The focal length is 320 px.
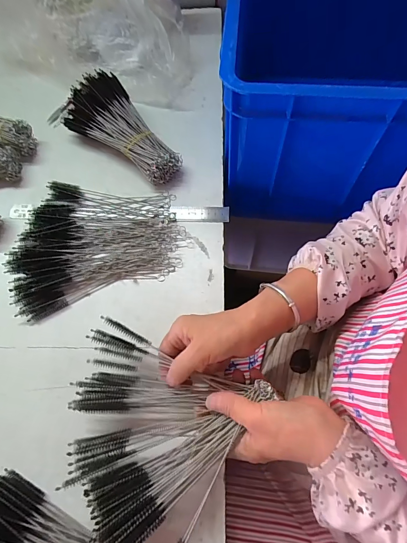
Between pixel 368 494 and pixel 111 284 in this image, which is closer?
pixel 368 494

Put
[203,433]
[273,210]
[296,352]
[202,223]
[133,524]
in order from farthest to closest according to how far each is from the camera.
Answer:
[273,210] → [202,223] → [296,352] → [203,433] → [133,524]

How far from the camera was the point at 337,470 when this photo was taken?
248 mm

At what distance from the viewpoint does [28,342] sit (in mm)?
400

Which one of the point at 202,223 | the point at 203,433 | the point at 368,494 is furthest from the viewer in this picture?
the point at 202,223

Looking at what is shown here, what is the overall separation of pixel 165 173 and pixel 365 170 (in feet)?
0.918

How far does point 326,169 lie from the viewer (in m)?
0.446

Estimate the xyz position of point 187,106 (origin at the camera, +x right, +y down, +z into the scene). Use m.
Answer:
(-0.029, -0.293, 0.566)

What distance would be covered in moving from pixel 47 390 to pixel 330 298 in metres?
0.341

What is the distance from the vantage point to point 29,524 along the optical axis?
302 mm

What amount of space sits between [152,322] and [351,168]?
343mm

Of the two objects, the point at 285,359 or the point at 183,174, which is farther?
the point at 183,174

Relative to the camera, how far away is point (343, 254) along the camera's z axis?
0.334 meters

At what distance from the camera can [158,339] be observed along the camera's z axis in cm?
40.4

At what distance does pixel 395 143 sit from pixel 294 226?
0.714 feet

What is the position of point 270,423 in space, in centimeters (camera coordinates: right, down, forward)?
(5.7, 13.0, 27.1)

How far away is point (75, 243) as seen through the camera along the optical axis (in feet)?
1.431

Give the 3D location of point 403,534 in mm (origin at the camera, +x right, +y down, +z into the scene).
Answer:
(143, 188, 227)

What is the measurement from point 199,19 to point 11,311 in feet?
2.227

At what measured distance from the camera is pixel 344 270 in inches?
13.15

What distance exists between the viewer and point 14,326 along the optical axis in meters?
0.406

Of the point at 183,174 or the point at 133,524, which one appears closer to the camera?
the point at 133,524

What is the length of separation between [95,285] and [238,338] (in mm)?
220
